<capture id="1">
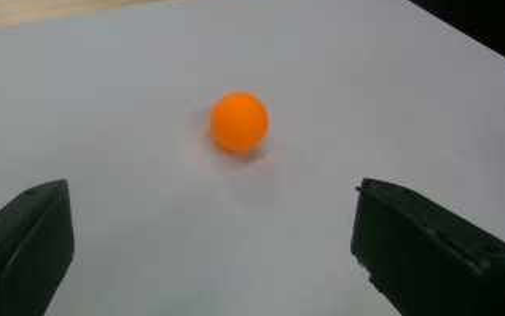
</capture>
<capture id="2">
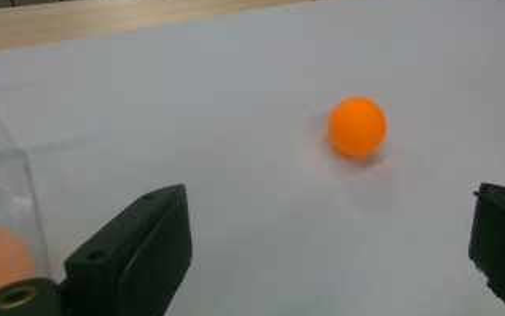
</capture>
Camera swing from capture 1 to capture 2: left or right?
left
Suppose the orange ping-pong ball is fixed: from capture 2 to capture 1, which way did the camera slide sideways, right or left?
right
